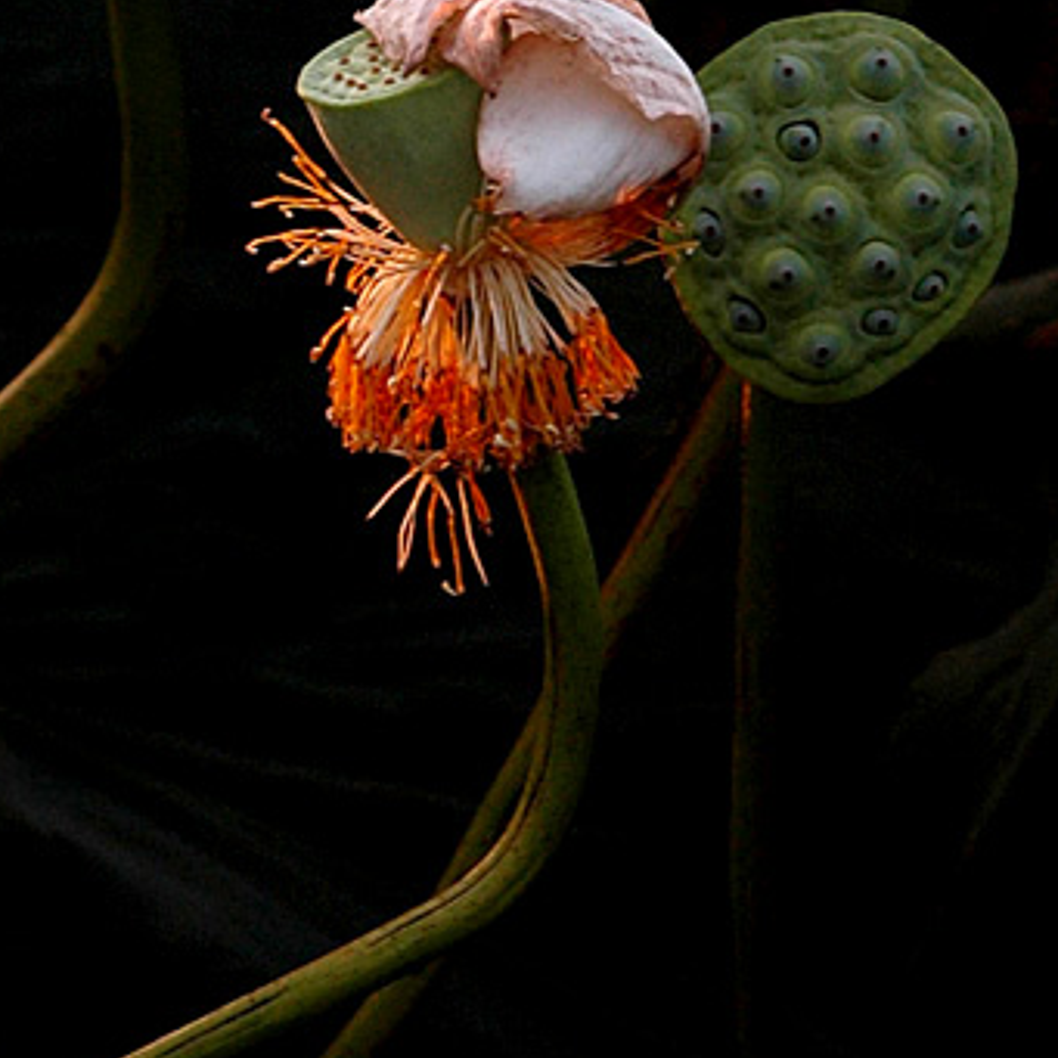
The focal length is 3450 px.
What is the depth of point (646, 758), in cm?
127.8
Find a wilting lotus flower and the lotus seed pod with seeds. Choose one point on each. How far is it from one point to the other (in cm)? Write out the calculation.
Wilting lotus flower: pixel (482, 215), depth ≈ 78.9 cm
Lotus seed pod with seeds: pixel (839, 203), depth ≈ 80.3 cm
Difference in the image plane ≈ 8.4 cm
Depth difference = 80.3 − 78.9 = 1.4 cm
Straight-line distance = √(difference in the image plane² + depth difference²) = √(8.4² + 1.4²) = 8.5 cm
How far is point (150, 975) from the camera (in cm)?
119.9
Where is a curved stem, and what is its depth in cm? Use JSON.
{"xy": [60, 355], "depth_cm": 103.8}
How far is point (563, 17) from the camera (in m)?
0.753
